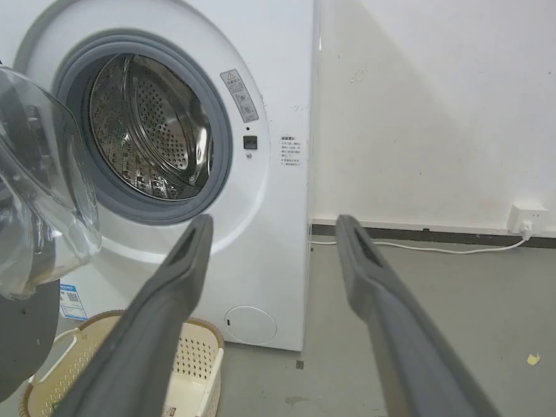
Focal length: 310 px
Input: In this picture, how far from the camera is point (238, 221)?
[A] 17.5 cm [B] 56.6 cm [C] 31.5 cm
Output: [B] 56.6 cm
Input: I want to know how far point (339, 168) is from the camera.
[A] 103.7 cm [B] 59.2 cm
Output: [A] 103.7 cm
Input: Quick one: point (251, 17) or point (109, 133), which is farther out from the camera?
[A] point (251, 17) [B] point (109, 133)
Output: [B] point (109, 133)
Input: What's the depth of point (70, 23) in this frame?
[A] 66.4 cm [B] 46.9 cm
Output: [B] 46.9 cm
